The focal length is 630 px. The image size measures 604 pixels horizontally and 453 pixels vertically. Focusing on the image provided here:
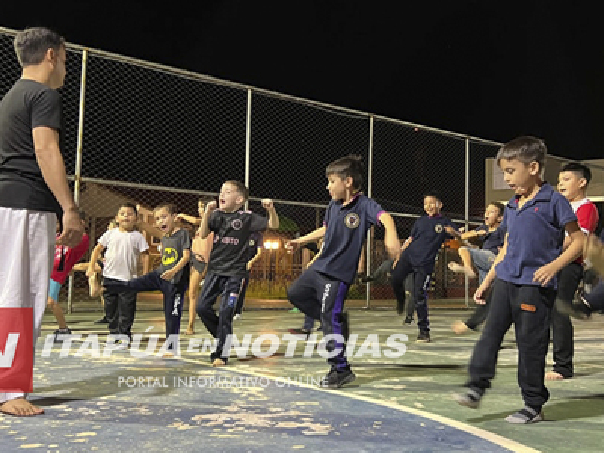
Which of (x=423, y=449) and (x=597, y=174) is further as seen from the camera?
(x=597, y=174)

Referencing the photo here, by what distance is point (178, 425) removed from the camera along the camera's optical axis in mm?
2913

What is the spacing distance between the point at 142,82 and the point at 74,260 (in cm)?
425

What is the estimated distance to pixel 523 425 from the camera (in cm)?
311

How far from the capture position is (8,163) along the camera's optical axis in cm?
319

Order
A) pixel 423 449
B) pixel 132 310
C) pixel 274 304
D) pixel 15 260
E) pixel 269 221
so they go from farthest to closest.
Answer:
1. pixel 274 304
2. pixel 132 310
3. pixel 269 221
4. pixel 15 260
5. pixel 423 449

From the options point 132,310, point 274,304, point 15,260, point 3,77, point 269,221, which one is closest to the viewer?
point 15,260

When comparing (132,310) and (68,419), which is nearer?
(68,419)

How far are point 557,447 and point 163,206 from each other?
221 inches

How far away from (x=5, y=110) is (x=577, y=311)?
3.28 metres

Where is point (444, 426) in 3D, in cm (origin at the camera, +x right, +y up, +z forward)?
(68, -95, 298)

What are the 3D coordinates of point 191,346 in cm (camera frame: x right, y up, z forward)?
(-113, -122, 643)

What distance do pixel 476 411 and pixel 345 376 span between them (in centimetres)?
97

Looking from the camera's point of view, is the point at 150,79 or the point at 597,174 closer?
the point at 150,79

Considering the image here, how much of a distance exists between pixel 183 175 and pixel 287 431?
31.3 feet

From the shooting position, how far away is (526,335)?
10.6 ft

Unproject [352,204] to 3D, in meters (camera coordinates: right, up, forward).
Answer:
(0.37, 0.16, 4.56)

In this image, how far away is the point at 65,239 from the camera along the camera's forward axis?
3.15 metres

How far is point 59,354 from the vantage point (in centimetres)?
546

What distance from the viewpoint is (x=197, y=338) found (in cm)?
726

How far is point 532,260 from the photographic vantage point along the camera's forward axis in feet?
10.8

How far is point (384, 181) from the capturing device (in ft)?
53.2

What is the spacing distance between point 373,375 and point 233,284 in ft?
4.70
